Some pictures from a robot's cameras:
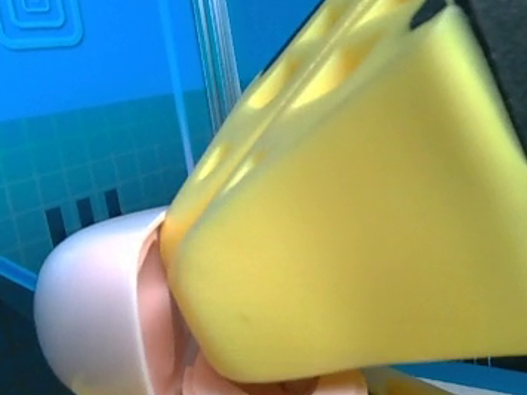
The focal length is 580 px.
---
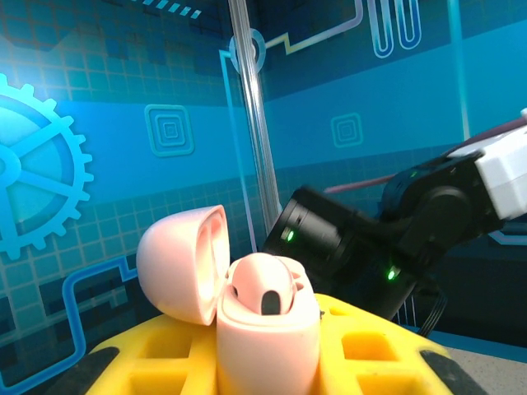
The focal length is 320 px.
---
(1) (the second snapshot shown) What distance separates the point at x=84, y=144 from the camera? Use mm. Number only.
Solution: 586
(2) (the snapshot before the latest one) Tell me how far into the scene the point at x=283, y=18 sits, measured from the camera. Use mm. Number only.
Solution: 805
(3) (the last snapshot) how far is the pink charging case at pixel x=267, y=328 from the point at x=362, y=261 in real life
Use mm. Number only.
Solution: 217
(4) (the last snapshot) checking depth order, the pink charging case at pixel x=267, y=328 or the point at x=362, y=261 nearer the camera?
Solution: pink charging case at pixel x=267, y=328
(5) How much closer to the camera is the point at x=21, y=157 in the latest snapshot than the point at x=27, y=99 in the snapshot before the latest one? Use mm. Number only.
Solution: 131
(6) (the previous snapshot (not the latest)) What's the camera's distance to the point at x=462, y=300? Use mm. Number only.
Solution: 54
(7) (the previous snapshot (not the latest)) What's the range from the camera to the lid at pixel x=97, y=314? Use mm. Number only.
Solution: 57
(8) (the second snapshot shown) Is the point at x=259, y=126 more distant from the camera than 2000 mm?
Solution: nope
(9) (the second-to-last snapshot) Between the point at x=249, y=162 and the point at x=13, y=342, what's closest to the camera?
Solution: point at x=249, y=162
